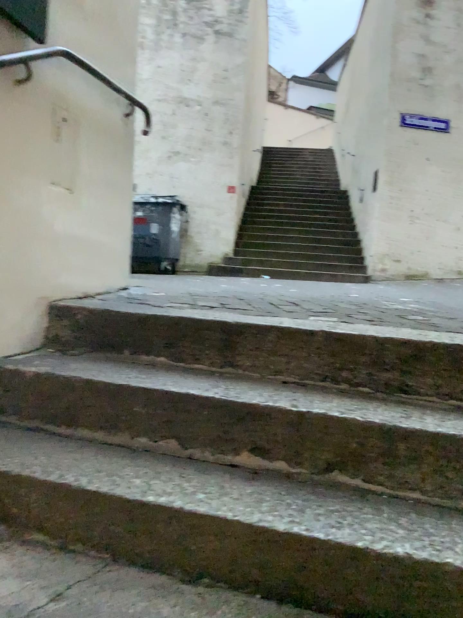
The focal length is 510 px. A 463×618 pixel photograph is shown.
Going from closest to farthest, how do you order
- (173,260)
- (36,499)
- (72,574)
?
1. (72,574)
2. (36,499)
3. (173,260)

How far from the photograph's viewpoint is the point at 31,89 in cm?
176

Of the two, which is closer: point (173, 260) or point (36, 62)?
point (36, 62)

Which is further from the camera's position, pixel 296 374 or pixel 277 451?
pixel 296 374

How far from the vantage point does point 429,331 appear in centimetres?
170

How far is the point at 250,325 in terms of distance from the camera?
63.4 inches

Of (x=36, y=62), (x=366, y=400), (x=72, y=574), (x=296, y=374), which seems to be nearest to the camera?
(x=72, y=574)

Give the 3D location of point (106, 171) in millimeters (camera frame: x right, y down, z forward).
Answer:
(-573, -602, 2359)

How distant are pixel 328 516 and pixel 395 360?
560mm

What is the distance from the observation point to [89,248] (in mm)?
2213

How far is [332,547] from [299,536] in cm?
7

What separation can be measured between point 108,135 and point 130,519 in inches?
71.0

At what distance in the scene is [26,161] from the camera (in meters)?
1.73

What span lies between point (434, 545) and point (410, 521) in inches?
3.6

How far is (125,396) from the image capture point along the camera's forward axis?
1.41 m

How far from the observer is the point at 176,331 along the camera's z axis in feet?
5.46

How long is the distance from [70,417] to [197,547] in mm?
569

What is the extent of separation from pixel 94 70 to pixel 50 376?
1.35m

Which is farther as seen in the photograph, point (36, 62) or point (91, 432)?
point (36, 62)

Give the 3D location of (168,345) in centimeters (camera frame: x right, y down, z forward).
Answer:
(-20, 14, 168)

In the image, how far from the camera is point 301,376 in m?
1.55

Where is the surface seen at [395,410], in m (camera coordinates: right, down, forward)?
(0.43, 0.28, 1.32)

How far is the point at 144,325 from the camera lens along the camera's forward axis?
169cm
